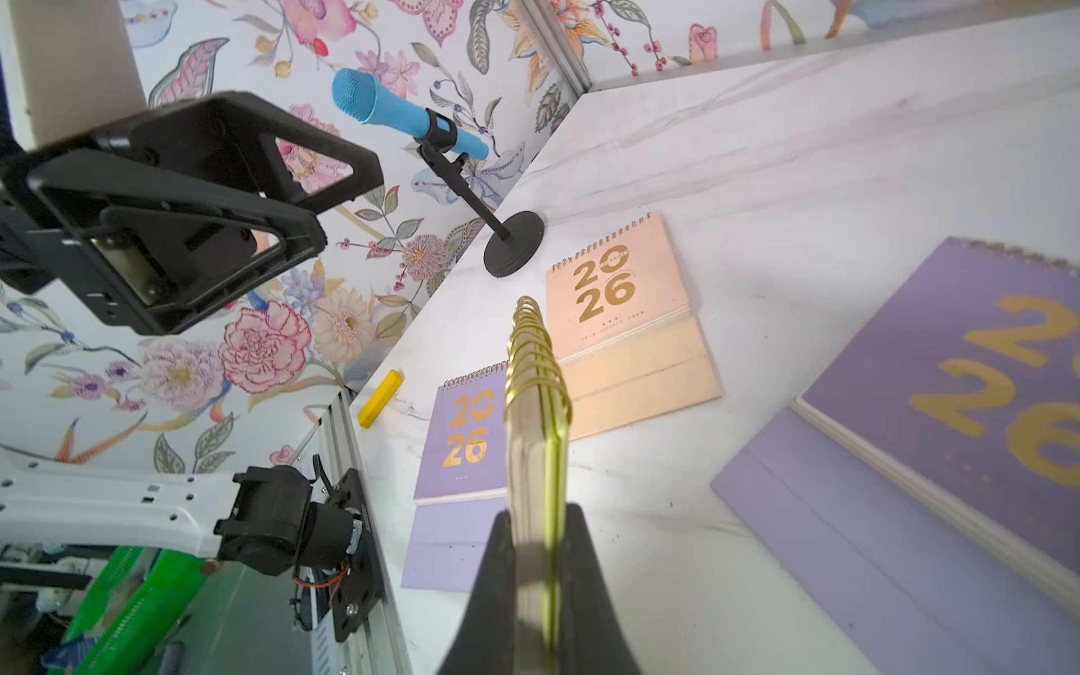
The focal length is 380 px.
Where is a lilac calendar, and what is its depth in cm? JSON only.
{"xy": [463, 462], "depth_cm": 41.4}
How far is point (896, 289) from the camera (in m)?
0.26
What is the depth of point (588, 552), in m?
0.08
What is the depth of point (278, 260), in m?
0.14
